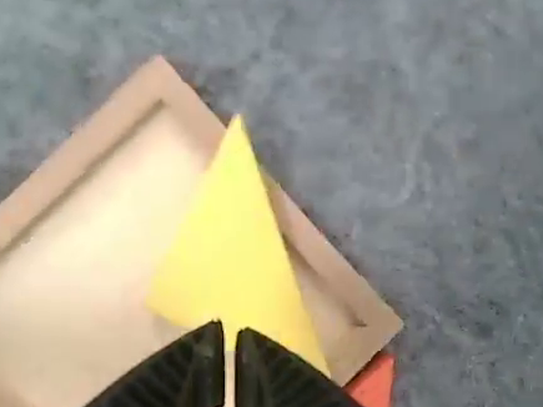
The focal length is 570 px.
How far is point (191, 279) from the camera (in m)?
0.19
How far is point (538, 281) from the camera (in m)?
0.22
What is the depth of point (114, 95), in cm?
19.3
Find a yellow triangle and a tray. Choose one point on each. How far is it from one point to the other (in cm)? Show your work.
Yellow triangle: pixel (230, 239), depth ≈ 19.1 cm
Tray: pixel (23, 207), depth ≈ 19.3 cm
Gap across the image ≈ 7.1 cm
Depth gap = 19.3 - 19.1 = 0.2 cm
Straight-line distance = √(gap across the image² + depth gap²) = √(7.1² + 0.2²) = 7.1 cm
